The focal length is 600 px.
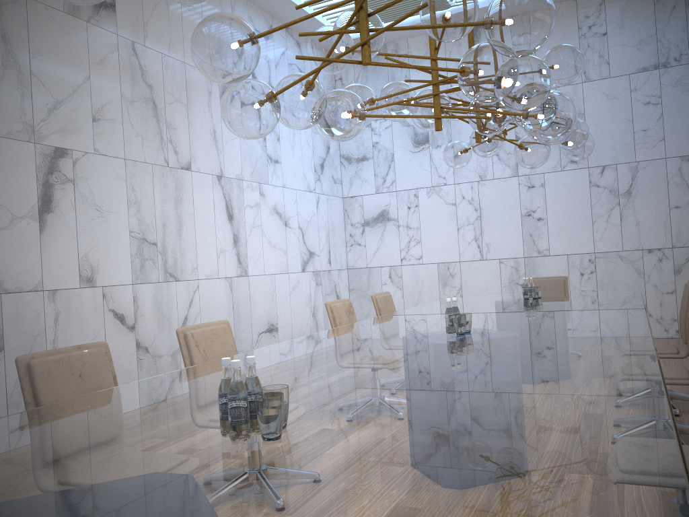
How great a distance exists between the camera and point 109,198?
226 inches

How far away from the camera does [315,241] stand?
943 centimetres

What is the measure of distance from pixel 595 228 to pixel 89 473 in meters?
8.50

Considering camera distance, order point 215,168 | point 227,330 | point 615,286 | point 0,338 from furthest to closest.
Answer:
1. point 615,286
2. point 215,168
3. point 0,338
4. point 227,330

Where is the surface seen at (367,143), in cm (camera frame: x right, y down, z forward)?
(39, -197, 1024)

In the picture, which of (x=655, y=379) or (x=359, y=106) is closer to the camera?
(x=655, y=379)

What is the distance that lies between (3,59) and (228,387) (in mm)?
4498

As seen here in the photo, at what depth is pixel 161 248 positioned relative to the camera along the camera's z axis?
6321 millimetres

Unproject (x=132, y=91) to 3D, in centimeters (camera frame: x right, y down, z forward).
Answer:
(-216, -170, 610)

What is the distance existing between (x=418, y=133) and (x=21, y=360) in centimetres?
815

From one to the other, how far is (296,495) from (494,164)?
871 centimetres

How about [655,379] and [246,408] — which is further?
[655,379]

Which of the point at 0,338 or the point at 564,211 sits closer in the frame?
the point at 0,338

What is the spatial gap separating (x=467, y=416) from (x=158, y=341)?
16.7 ft

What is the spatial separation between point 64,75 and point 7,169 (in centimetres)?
110

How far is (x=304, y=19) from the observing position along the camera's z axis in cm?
252

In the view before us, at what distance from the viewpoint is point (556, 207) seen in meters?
8.93

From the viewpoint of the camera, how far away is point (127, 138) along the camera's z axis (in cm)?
599

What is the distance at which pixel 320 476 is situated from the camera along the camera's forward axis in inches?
50.0

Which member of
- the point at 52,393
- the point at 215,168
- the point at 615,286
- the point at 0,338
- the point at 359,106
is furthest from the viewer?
the point at 615,286

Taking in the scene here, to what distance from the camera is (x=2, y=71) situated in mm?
4824

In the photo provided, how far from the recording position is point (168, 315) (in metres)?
6.35

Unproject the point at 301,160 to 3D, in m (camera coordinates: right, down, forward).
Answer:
(-0.66, -1.51, 9.21)
